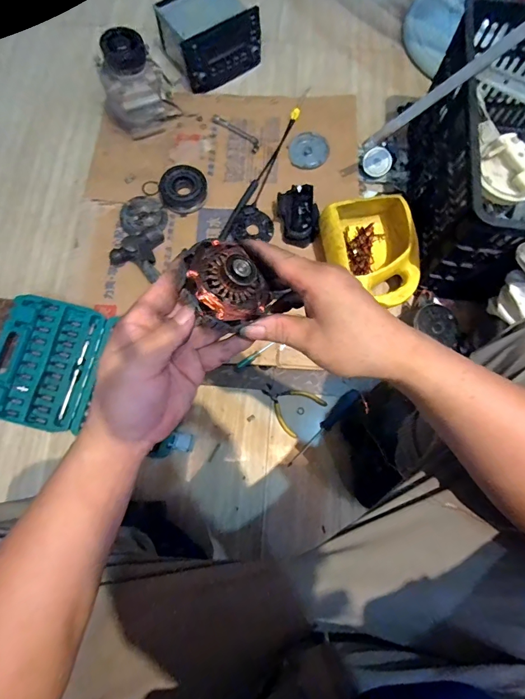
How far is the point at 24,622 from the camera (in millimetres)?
237

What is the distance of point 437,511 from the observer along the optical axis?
14.34 inches

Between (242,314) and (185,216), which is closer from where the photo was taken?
(242,314)

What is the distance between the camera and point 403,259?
2.556ft

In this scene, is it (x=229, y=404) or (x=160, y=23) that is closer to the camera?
(x=229, y=404)

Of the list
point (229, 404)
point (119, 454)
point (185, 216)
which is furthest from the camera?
point (185, 216)

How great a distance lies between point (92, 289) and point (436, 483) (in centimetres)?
74.9

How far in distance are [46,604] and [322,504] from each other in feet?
1.87

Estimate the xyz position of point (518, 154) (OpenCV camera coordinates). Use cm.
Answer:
(42.1, -32.2, 63.4)

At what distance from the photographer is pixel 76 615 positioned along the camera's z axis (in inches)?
10.62

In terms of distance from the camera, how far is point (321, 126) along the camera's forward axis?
0.95 metres

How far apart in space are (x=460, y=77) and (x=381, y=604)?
81.7 centimetres

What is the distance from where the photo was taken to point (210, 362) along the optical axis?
12.50 inches

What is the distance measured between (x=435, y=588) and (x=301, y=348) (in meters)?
0.27

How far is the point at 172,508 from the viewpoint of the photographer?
71.0cm

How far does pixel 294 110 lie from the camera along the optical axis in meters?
0.95

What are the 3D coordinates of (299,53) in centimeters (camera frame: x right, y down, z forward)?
(10.3, -81.7, 106.2)

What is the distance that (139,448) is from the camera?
28.8cm

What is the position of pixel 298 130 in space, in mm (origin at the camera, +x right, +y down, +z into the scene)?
(90, -544, 954)

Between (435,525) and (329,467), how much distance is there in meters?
0.40

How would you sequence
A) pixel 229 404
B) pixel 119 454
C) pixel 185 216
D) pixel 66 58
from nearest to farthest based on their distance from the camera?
pixel 119 454 → pixel 229 404 → pixel 185 216 → pixel 66 58

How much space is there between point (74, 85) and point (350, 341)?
1.15 meters
